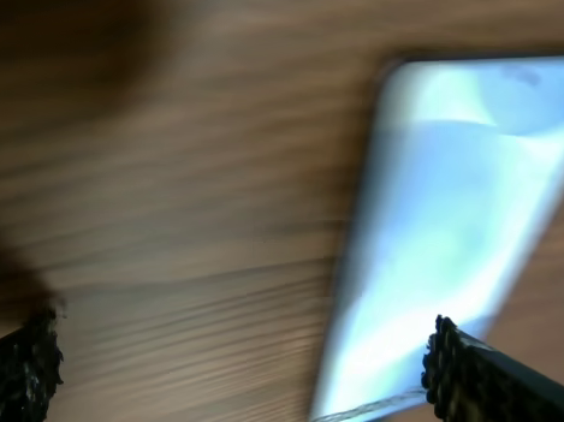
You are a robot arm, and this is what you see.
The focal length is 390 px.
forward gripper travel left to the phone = 42 millimetres
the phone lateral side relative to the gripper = right
